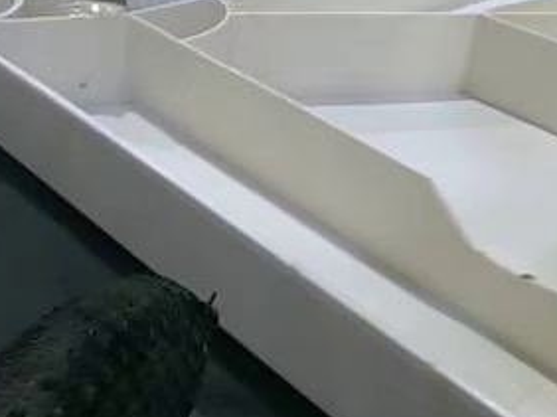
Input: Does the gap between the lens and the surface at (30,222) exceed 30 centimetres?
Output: Nope.
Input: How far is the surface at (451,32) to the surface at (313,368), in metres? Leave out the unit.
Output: 0.139
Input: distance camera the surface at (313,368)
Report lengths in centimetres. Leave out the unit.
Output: 14.9
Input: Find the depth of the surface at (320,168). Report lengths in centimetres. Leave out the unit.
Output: 18.4
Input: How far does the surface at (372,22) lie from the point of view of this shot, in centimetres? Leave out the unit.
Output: 24.8
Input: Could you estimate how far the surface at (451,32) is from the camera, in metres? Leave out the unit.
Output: 0.248
